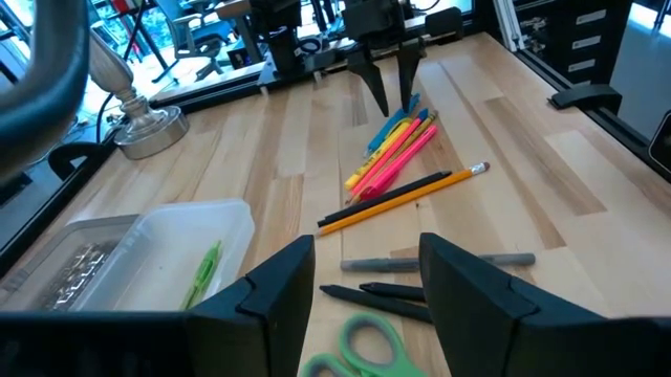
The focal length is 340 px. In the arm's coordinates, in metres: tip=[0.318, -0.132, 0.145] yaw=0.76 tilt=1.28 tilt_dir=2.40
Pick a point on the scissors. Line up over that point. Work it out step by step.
Scissors: at (361, 344)
Where the gripper would land: below the image
Offset right in the image ≈ -0.029 m
Offset up in the image ≈ 0.054 m
Image right, in the arm's axes = (cos(yaw), sin(yaw)) = (cos(0.76), sin(0.76)) = (0.725, 0.689)
Image up, in the arm's axes = (-sin(yaw), cos(yaw)) = (-0.689, 0.725)
Move = offset right × image right + offset up × image up = -0.029 × (0.725, 0.689) + 0.054 × (-0.689, 0.725) = (-0.058, 0.019) m
Goal = tip + move = (0.318, -0.132) + (-0.058, 0.019) = (0.260, -0.113) m
Distance to move = √((-0.058)² + 0.019²) = 0.061 m
Lined up already (within 0.02 m)? 0.061 ≥ 0.02, so no
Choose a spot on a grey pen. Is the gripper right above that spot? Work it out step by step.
Grey pen: at (392, 265)
Where the gripper would land: below the image
Offset right in the image ≈ 0.003 m
Offset up in the image ≈ 0.115 m
Image right, in the arm's axes = (cos(yaw), sin(yaw)) = (cos(0.76), sin(0.76)) = (0.725, 0.689)
Image up, in the arm's axes = (-sin(yaw), cos(yaw)) = (-0.689, 0.725)
Move = offset right × image right + offset up × image up = 0.003 × (0.725, 0.689) + 0.115 × (-0.689, 0.725) = (-0.077, 0.085) m
Goal = tip + move = (0.318, -0.132) + (-0.077, 0.085) = (0.241, -0.047) m
Distance to move = √((-0.077)² + 0.085²) = 0.115 m
Lined up (within 0.02 m)? 0.115 ≥ 0.02, so no
